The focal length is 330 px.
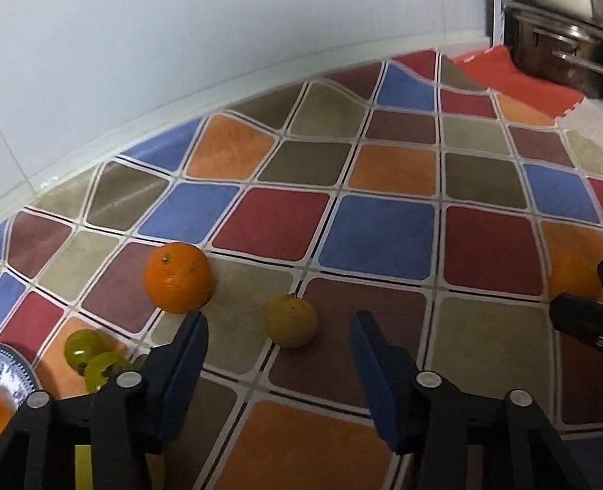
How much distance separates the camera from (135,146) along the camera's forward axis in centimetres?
26.7

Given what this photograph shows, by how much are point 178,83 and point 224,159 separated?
0.092 metres

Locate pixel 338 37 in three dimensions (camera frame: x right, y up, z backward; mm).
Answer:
(47, 242, -327)

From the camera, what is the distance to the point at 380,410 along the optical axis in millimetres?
80

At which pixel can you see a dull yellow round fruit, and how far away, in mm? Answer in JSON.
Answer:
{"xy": [290, 320], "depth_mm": 151}

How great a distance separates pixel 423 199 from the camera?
0.224 metres

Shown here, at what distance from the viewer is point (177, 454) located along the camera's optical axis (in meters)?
0.125

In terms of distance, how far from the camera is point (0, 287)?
0.221 m

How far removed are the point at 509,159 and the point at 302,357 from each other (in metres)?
0.247

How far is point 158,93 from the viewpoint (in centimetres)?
27.0

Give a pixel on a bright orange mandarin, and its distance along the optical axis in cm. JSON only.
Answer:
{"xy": [178, 277], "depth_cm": 16.7}

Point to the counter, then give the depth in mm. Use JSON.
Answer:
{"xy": [388, 240], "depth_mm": 203}

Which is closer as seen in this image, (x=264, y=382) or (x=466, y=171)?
(x=264, y=382)

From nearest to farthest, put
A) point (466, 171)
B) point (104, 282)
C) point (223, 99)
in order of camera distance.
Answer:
1. point (104, 282)
2. point (466, 171)
3. point (223, 99)

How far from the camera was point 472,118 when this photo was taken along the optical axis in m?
0.302

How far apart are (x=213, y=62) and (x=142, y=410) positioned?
0.311 meters

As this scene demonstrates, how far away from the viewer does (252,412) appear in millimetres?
139

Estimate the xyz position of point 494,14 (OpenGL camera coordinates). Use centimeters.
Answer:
(34.3, 38.8, -38.3)

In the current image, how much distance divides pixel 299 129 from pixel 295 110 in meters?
0.020

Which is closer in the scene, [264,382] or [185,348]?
[185,348]
